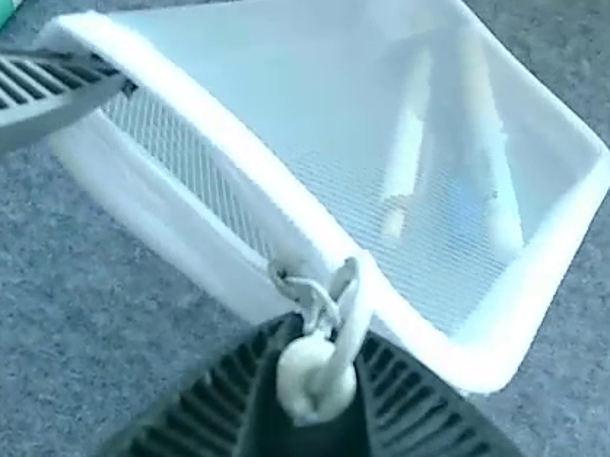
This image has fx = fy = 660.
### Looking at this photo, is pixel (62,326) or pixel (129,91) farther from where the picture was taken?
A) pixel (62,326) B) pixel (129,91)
A

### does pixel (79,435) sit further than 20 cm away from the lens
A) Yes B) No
A

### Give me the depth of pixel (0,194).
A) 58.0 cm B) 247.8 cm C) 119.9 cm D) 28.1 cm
D

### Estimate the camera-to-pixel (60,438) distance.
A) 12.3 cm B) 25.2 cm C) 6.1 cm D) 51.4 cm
B

